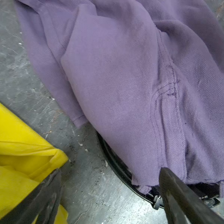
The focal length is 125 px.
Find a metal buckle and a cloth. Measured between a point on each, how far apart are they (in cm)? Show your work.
Metal buckle: pixel (158, 201), depth ≈ 16.4 cm
Cloth: pixel (125, 77), depth ≈ 16.0 cm
Offset in the image plane ≈ 15.8 cm
Depth offset = 16.4 − 16.0 = 0.4 cm
Total distance = √(offset in the image plane² + depth offset²) = √(15.8² + 0.4²) = 15.8 cm
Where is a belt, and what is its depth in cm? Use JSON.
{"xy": [113, 165], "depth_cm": 18.7}
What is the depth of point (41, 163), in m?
0.194
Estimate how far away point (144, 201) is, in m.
0.190
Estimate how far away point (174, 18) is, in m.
0.212
